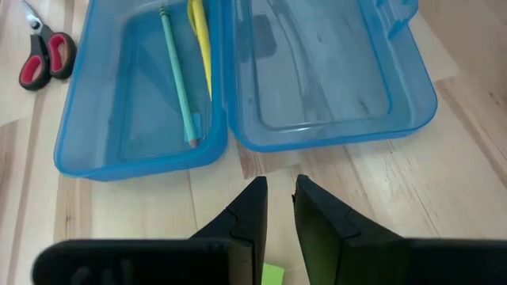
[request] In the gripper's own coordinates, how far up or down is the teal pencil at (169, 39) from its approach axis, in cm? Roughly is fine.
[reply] The up/down move of the end effector in its own frame that lines it up with the teal pencil at (169, 39) is 6cm up.
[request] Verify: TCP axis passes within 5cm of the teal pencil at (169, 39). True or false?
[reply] false
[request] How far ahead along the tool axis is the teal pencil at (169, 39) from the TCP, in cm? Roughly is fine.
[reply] 18cm.
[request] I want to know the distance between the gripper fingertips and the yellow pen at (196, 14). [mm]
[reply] 216mm from the fingertips.
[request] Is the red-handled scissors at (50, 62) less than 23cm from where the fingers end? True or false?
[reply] false
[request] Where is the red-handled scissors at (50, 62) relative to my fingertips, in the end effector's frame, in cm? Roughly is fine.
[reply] It's 25cm left, 4cm up and 21cm forward in the gripper's frame.
